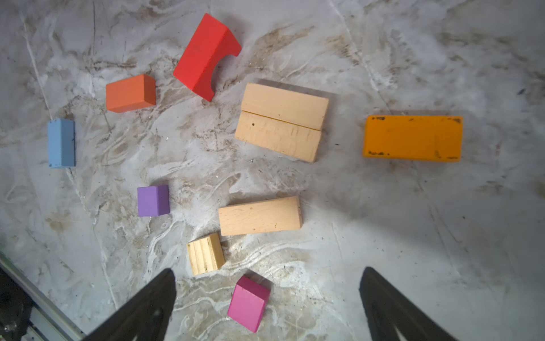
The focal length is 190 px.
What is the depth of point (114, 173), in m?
0.24
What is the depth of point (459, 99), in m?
0.14
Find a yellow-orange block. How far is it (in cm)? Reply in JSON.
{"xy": [412, 137], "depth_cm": 13.4}
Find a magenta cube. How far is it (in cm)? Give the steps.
Pixel: (248, 304)
Opposite edges: (232, 295), (265, 307)
Span in pixels = sqrt((265 - 232)^2 + (307 - 295)^2) = 35 px
True span: about 3.1 cm
Depth = focal length * true span / span in pixels = 190 * 3.1 / 35 = 16.8 cm
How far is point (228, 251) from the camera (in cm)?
19.2
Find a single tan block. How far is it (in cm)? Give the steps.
Pixel: (261, 216)
Opposite edges: (258, 201), (262, 232)
Span in pixels = sqrt((262 - 258)^2 + (232 - 201)^2) = 31 px
True span: about 2.6 cm
Depth = focal length * true span / span in pixels = 190 * 2.6 / 31 = 15.9 cm
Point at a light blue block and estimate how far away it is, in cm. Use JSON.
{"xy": [61, 143], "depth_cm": 25.2}
